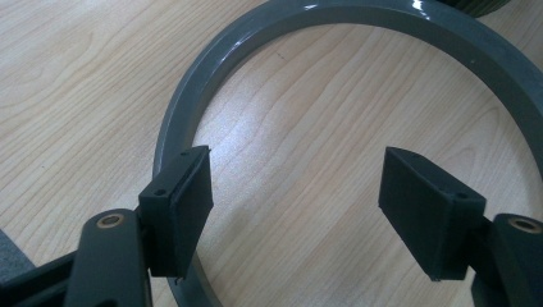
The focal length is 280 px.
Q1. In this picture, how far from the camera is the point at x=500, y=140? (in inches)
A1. The point at x=500, y=140 sits about 7.3 in away.

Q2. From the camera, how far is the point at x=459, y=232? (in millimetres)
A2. That's 69 mm.

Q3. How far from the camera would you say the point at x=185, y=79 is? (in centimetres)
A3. I'd estimate 16.2 cm.

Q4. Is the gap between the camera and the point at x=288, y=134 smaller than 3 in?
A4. No.

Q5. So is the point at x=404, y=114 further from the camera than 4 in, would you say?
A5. Yes.

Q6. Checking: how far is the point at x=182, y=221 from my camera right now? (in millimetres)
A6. About 75 mm.

